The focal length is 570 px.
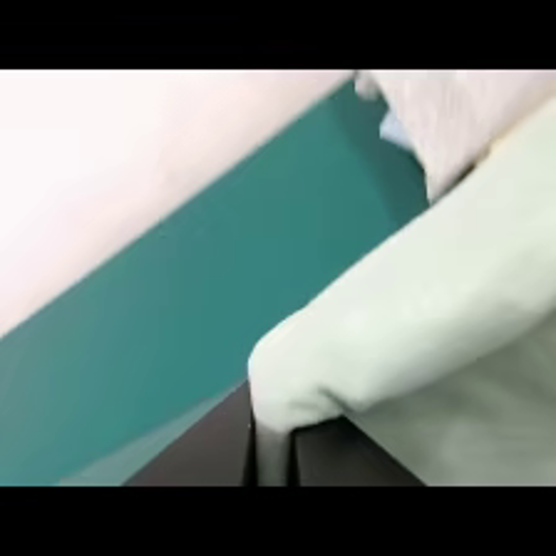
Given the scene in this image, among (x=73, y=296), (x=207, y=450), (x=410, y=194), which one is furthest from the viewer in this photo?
(x=73, y=296)

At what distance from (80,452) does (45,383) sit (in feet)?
0.493

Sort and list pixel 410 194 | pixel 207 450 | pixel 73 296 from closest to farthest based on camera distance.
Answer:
pixel 207 450, pixel 410 194, pixel 73 296

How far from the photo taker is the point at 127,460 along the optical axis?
0.659 m

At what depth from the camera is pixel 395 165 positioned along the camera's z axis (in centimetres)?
62.1

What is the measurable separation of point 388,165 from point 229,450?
0.566 metres

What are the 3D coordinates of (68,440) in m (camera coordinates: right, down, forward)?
(-0.224, 0.171, 0.738)

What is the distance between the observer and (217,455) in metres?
0.115

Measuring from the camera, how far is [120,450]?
2.203 feet

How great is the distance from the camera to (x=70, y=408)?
30.00 inches

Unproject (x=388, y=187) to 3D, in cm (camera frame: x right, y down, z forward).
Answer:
(15.8, -13.1, 61.2)

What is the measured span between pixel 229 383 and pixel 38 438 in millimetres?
321

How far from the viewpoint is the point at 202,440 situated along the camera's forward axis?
122mm

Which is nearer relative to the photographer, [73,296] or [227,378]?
[227,378]

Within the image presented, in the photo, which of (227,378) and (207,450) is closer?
(207,450)

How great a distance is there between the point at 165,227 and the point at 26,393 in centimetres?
31.9

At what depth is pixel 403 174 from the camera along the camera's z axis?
24.01 inches

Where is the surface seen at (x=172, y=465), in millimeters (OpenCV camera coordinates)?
(-13, 31, 111)

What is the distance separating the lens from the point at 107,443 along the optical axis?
2.264ft

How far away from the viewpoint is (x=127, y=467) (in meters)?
0.655

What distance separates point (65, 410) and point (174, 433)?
0.690 feet

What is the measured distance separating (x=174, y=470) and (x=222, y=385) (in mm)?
516
